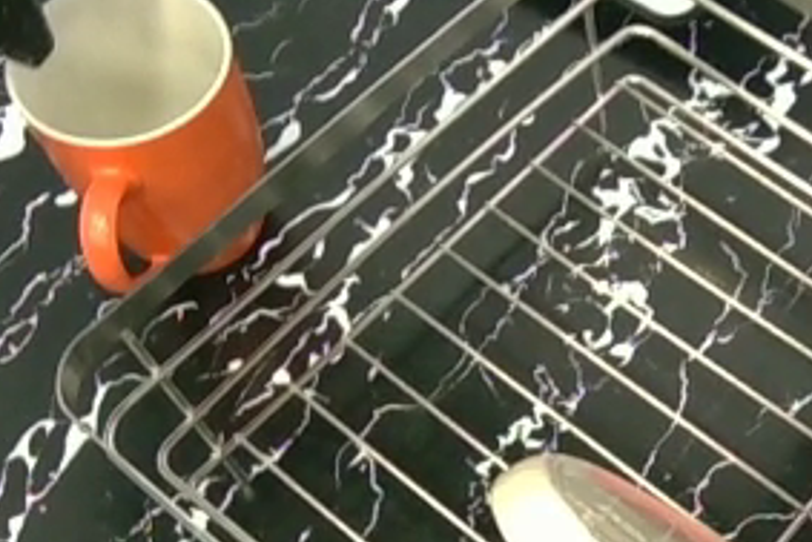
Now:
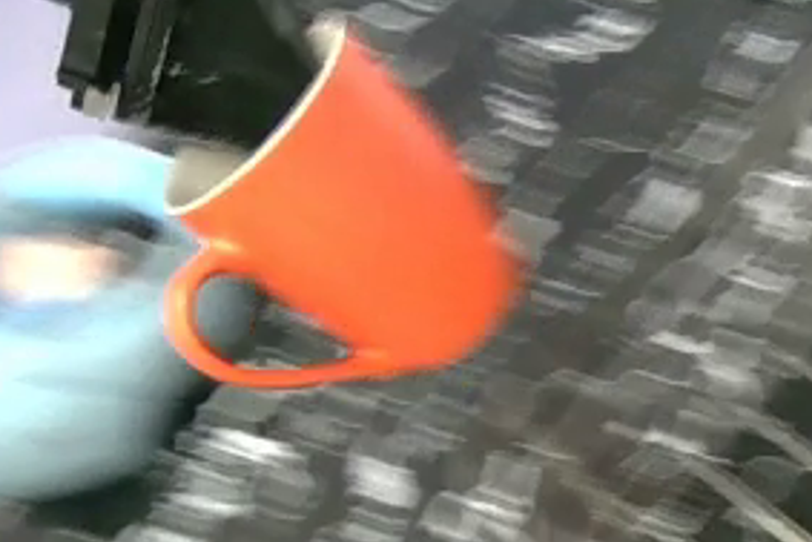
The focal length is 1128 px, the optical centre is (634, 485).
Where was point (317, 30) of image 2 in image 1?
moved
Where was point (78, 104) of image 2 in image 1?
moved
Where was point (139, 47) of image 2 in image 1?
moved
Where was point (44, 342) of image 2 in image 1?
out of view
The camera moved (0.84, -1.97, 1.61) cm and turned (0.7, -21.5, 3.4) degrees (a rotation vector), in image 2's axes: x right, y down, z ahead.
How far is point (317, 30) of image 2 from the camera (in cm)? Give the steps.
Match in image 1: it moved, so can't triangulate
Estimated depth ≈ 36.3 cm
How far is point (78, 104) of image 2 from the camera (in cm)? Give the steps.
Match in image 1: it moved, so can't triangulate
Estimated depth ≈ 33.8 cm
